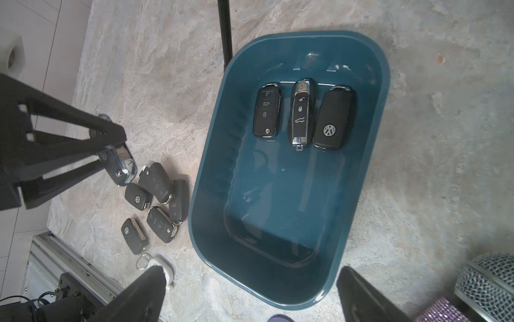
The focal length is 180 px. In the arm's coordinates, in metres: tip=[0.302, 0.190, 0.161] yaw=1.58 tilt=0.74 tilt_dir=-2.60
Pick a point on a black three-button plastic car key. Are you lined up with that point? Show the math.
Black three-button plastic car key: pixel (154, 180)
Spot straight below the gripper: (300, 229)
Gap right in the image ≈ -0.239 m
Gap up in the image ≈ 0.063 m
Image right, in the arm's axes = (cos(yaw), sin(yaw)) = (cos(1.58), sin(1.58)) = (-0.009, 1.000)
Image up, in the arm's axes = (-sin(yaw), cos(yaw)) = (-1.000, -0.009)
Move = gap right × image right + gap up × image up = -0.239 × (-0.009, 1.000) + 0.063 × (-1.000, -0.009) = (-0.061, -0.240) m
Target = tip + move = (0.302, 0.190) + (-0.061, -0.240) = (0.241, -0.050) m
Distance to move = √((-0.061)² + (-0.240)²) = 0.248 m
Lined up (within 0.02 m)? 0.248 ≥ 0.02, so no
